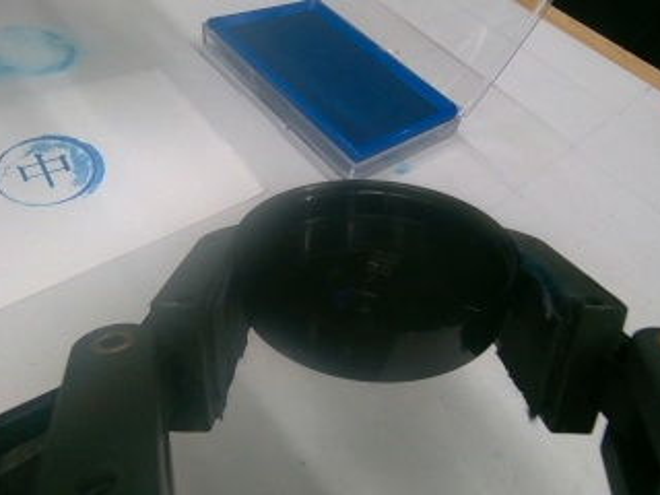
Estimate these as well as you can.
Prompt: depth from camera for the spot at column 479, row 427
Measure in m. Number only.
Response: 0.163

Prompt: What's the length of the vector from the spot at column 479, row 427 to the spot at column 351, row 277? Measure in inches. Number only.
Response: 4.2

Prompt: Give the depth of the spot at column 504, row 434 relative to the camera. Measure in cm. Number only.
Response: 16.3

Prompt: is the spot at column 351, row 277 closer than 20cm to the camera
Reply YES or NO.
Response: YES

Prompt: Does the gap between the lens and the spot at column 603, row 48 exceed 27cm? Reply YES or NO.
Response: YES

